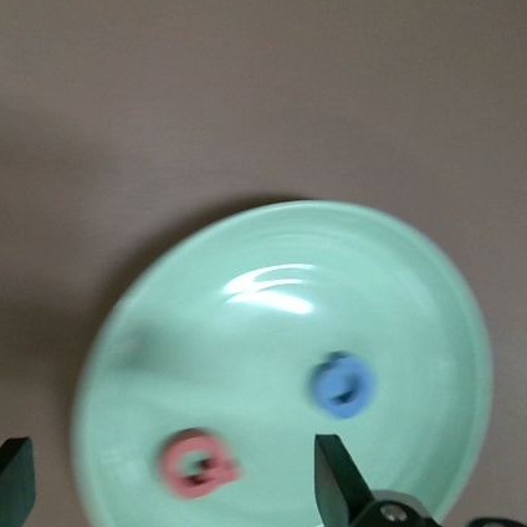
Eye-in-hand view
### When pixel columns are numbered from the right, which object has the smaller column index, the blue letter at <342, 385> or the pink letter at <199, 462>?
The blue letter.

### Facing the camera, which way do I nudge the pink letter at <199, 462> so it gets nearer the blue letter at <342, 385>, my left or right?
Left.

